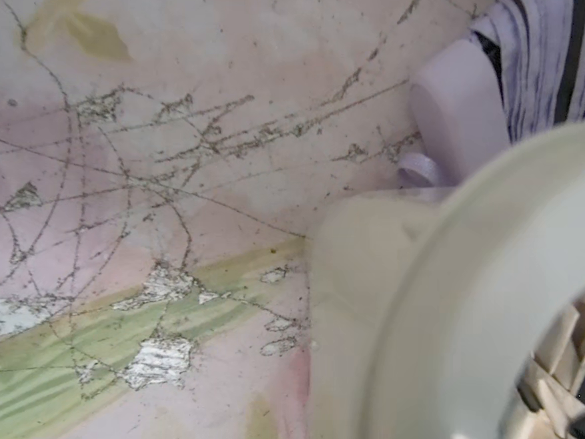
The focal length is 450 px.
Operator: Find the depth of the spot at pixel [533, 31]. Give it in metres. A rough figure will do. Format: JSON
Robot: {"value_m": 0.16}
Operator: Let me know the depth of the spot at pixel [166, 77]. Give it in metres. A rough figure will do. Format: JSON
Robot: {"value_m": 0.17}
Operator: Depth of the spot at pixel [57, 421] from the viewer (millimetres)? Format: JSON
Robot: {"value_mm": 180}
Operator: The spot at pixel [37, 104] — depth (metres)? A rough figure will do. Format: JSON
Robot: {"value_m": 0.17}
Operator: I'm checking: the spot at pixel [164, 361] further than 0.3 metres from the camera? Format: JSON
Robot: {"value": false}
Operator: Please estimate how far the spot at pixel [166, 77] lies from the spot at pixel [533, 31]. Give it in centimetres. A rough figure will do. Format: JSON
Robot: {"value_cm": 13}
